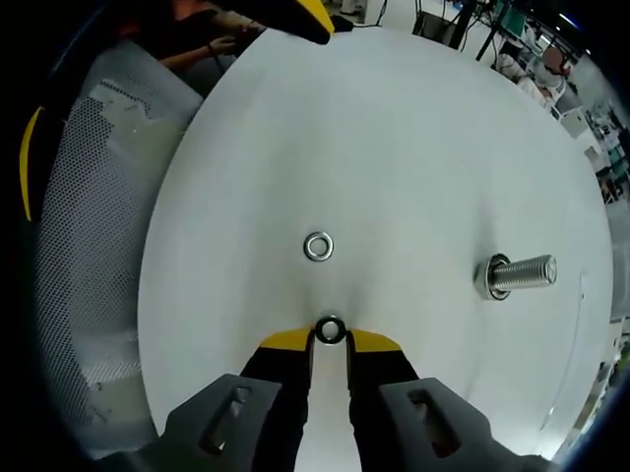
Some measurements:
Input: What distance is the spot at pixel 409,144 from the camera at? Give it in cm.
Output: Approximately 15.2 cm.
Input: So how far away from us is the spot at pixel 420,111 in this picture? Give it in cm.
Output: Roughly 16.2 cm.
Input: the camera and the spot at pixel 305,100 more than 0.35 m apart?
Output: no
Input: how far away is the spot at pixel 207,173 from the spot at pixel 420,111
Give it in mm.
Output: Just about 207 mm.
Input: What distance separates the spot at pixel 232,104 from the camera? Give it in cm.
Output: Depth: 16.7 cm.
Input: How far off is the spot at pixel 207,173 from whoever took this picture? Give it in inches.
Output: Roughly 5.8 in from the viewpoint.
